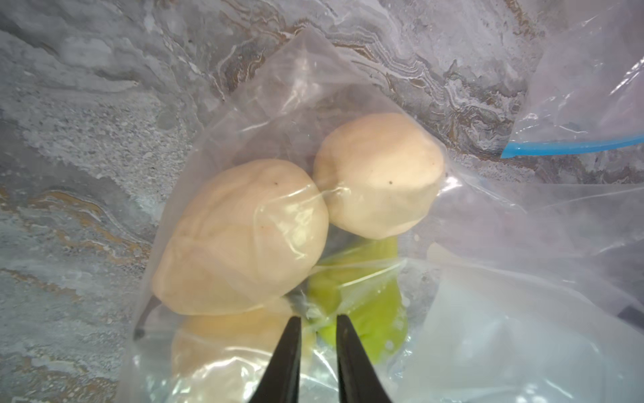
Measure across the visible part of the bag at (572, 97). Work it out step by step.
Physical size: about 12.6 cm
Edges: (572, 27), (572, 153)
Apparent size = 153 - 27 = 126 px
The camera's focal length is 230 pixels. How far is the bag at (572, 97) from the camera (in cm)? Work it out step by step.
Depth = focal length * physical size / apparent size = 230 * 12.6 / 126 = 23.0 cm
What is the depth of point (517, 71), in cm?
21.4
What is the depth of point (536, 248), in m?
0.25
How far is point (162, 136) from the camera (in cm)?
14.3
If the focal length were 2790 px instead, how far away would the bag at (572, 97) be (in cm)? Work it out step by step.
Depth = focal length * physical size / apparent size = 2790 * 12.6 / 126 = 279.0 cm
